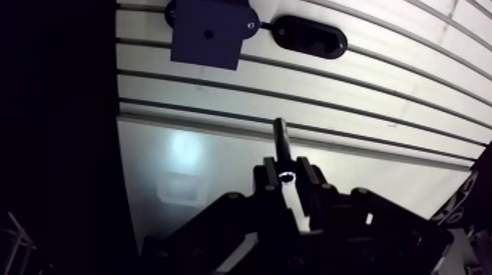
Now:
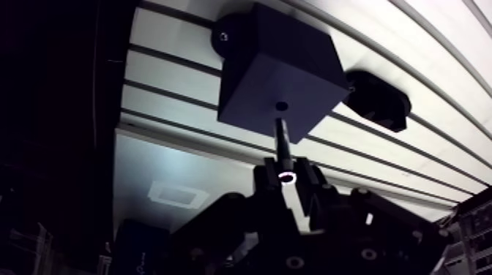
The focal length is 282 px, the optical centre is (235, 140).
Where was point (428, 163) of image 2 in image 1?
[408, 106]
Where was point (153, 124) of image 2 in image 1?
[145, 109]
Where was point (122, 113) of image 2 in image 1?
[121, 103]
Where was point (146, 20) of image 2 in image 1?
[124, 18]
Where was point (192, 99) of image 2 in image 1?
[169, 77]
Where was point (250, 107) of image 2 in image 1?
[187, 41]
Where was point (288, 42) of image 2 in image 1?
out of view
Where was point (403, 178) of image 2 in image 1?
[392, 130]
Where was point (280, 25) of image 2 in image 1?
out of view
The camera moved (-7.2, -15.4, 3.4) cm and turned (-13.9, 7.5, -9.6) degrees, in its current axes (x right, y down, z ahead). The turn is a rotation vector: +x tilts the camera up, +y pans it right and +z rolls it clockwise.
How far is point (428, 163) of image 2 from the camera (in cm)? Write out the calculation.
In image 1: (408, 106)
Lens distortion: too large to triangulate
Depth by eye ~ 39.5 cm
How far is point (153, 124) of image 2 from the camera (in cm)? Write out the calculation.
In image 1: (145, 109)
Lens distortion: small
Corrected for the turn = (145, 109) rotated by (13.9, -7.5, 9.6) degrees = (108, 13)
Shift in y = 13 - 124 = -111 px
Pixels from centre = 13 - 140 = -127 px
Depth = (focal length * move down - pixels from centre * move ahead) / shift = (282 * (-15.4) - (-127) * 3.4) / (-111) = (-4342.8 - (-431.8)) / (-111) = -3911 / (-111) = 35.2 cm
